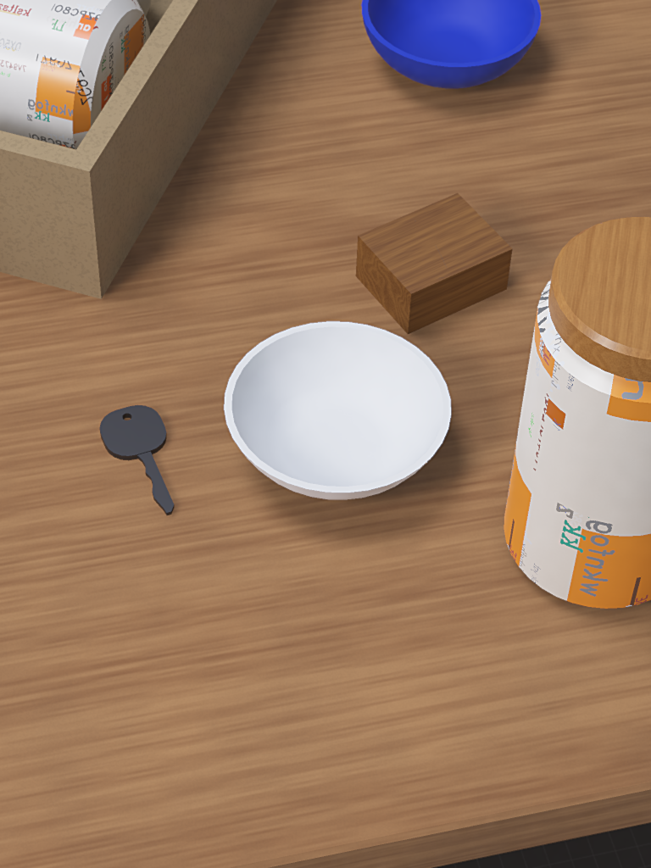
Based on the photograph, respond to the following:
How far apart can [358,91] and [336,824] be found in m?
0.404

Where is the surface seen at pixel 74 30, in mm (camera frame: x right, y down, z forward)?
(-110, -176, 826)

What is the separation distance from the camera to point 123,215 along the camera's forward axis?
83.4cm

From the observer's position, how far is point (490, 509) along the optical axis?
0.765 meters

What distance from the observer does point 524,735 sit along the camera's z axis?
69.7cm

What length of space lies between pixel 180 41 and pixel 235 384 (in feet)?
0.581

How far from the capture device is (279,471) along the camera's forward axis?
0.763m

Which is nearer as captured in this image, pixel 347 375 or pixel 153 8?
pixel 347 375

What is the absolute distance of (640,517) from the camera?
2.244ft

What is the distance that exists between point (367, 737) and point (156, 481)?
144 millimetres

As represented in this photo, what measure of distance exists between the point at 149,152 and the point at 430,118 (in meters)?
0.152

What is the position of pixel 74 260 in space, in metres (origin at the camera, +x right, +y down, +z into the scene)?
(-0.109, -0.075, 0.822)

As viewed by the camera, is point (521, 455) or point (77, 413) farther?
point (77, 413)

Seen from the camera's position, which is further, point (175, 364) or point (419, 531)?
point (175, 364)

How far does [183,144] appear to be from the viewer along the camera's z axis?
0.890 metres

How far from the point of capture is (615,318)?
24.92 inches

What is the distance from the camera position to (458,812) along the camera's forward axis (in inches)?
26.59
